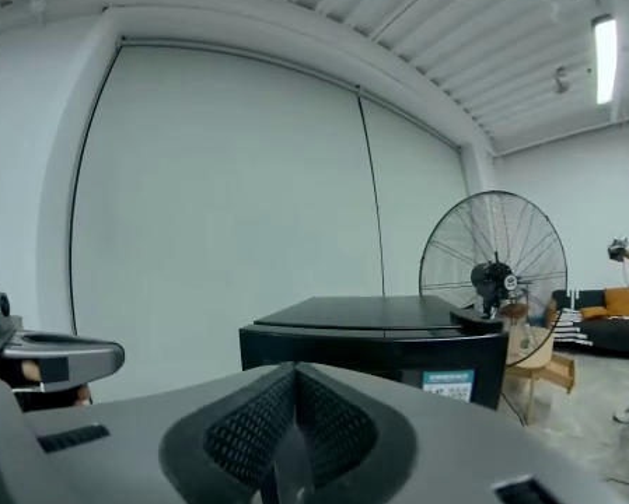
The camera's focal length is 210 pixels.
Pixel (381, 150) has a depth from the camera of 1573 mm.
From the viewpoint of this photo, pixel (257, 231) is 1032 mm away.
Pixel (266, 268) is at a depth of 1039 mm.
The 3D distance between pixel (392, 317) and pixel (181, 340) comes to 924 mm.
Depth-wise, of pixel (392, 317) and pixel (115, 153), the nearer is pixel (392, 317).
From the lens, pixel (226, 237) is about 956 mm away.
